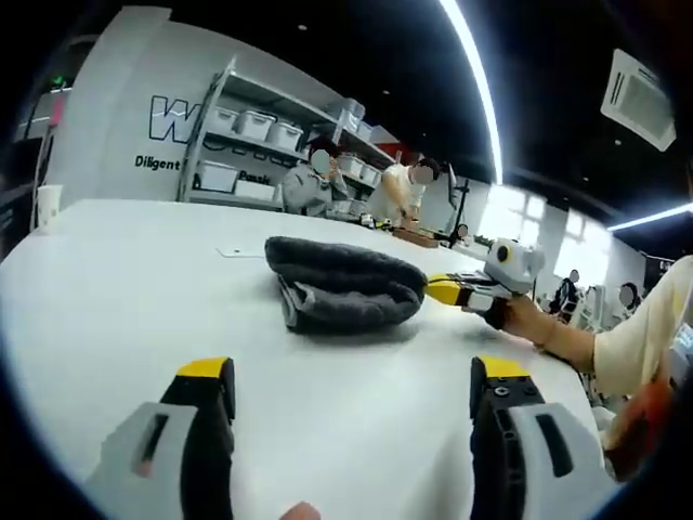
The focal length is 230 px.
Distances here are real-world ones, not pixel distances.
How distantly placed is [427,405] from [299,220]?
3.207 feet

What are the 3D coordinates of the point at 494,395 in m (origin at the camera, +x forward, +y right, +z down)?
(0.071, 0.062, 0.058)

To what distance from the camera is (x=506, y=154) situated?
3449 mm

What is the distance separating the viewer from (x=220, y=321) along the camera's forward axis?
0.18 metres

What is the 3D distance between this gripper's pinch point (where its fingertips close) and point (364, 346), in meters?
0.09

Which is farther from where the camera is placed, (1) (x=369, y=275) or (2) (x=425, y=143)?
(2) (x=425, y=143)

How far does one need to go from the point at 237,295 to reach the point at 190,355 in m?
0.11

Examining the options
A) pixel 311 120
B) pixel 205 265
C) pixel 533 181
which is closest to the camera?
pixel 205 265

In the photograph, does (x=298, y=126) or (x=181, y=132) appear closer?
(x=181, y=132)

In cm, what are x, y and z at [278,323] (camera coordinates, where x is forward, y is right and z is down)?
(20.8, -7.0, 6.1)

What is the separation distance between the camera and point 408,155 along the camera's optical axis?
4.83m

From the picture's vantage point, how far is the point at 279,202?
246.9 centimetres

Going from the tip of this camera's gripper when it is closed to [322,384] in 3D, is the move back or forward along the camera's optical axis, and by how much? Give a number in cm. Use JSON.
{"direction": "forward", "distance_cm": 2.3}

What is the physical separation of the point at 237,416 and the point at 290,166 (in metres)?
3.15

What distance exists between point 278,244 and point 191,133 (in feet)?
8.15

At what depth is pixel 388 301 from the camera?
0.748 ft

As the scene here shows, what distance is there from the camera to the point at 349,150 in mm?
3437

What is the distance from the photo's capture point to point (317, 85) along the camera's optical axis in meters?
2.59

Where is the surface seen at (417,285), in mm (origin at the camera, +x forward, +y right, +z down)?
(252, 75, 29)

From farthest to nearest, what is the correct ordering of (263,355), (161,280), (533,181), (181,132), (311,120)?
(533,181), (311,120), (181,132), (161,280), (263,355)

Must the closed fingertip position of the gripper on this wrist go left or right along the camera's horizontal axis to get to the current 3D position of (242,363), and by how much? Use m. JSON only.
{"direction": "left", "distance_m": 0.077}

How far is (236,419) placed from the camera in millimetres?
94

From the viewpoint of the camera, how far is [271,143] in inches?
76.93

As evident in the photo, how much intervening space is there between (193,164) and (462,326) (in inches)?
79.21

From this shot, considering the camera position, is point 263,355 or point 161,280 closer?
point 263,355

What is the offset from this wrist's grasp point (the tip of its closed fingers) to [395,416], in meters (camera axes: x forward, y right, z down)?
(0.005, 0.033, 0.058)

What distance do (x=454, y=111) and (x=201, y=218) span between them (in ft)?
12.13
